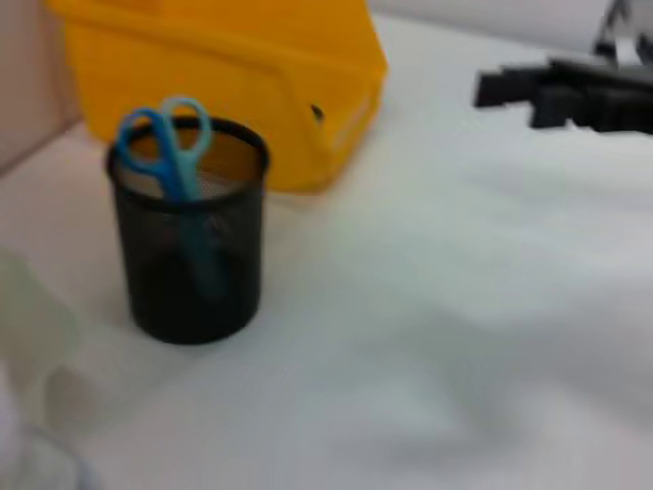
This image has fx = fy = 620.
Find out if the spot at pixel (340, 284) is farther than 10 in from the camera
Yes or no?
yes
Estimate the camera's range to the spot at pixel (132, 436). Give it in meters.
0.306
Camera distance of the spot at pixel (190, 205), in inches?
11.4
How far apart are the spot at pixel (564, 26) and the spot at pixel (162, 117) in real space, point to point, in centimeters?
58.0
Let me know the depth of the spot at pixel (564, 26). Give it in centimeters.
72.9
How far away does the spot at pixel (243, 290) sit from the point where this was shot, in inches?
13.7
